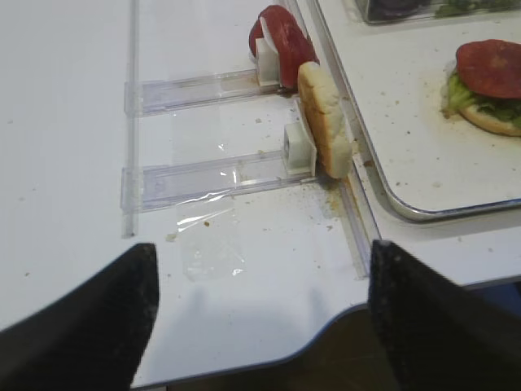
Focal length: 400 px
the slice at pixel (317, 89) lateral side vs the fingertips = right
tool tip to the slice at pixel (317, 89) along axis (millimeters) = 156
wrist image vertical delta from the gripper axis to the slice at pixel (317, 89) (millimeters) = 29 up
